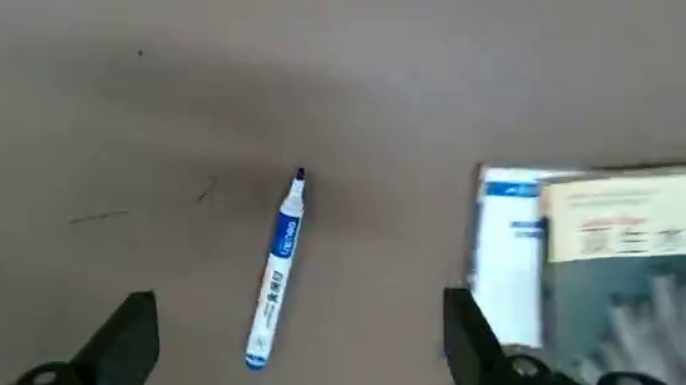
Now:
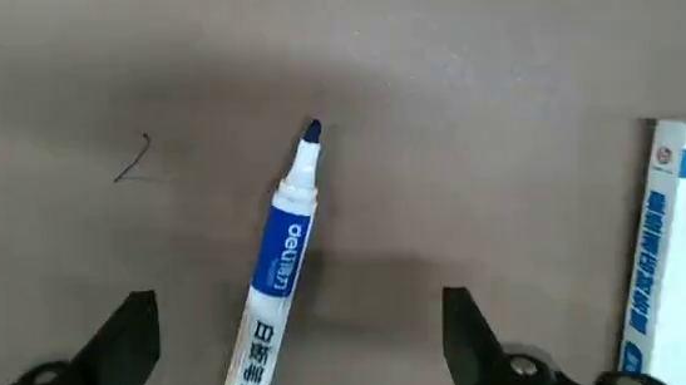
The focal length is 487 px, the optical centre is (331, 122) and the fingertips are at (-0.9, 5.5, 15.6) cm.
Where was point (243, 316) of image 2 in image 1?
[266, 268]
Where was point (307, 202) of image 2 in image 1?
[298, 210]
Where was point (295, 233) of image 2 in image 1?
[292, 226]
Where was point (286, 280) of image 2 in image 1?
[288, 249]
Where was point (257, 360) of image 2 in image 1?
[274, 290]
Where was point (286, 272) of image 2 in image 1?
[288, 246]
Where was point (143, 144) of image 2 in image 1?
[211, 182]
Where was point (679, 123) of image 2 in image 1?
[486, 167]
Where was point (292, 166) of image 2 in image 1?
[289, 193]
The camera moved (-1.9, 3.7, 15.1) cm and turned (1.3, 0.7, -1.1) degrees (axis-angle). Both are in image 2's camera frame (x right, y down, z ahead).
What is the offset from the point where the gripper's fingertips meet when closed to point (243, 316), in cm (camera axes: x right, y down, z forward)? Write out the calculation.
Match in image 1: (266, 268)
Lens distortion: small
With the camera's turn undone = (266, 268) rotated by (-1.3, -0.7, 1.1) degrees = (257, 279)
Disparity in y = 279 - 316 = -37 px
Pixels from centre = 279 - 122 = 157 px
Depth = (focal length * move down - pixels from centre * move ahead) / disparity = (487 * 3.7 - 157 * 15.1) / (-37) = (1801.9 - 2370.7) / (-37) = -568.8 / (-37) = 15.4 cm
Right of the camera = (x - centre x) * depth / focal length = (243 - 331) * 15.4 / 487 = -2.8 cm
Down from the camera = (y - centre y) * depth / focal length = (316 - 122) * 15.4 / 487 = 6.1 cm
Offset = (right, down, depth) - fingertips = (-2.8, 6.1, 15.4) - (-0.9, 5.5, 15.6) = (-1.9, 0.6, -0.2) cm
If I closed now, would that point be between the fingertips? yes
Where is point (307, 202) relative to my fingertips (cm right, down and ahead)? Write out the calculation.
Match in image 1: (298, 210)
Lens distortion: small
With the camera's turn undone = (298, 210) rotated by (-1.3, -0.7, 1.1) degrees = (290, 221)
Disparity in y = 221 - 202 = 19 px
Pixels from centre = 221 - 122 = 99 px
Depth = (focal length * move down - pixels from centre * move ahead) / disparity = (487 * 3.7 - 99 * 15.1) / 19 = (1801.9 - 1494.9) / 19 = 307 / 19 = 16.2 cm
Right of the camera = (x - centre x) * depth / focal length = (307 - 331) * 16.2 / 487 = -0.8 cm
Down from the camera = (y - centre y) * depth / focal length = (202 - 122) * 16.2 / 487 = 2.7 cm
Offset = (right, down, depth) - fingertips = (-0.8, 2.7, 16.2) - (-0.9, 5.5, 15.6) = (0.1, -2.8, 0.6) cm
If I closed now, would that point be between the fingertips? no
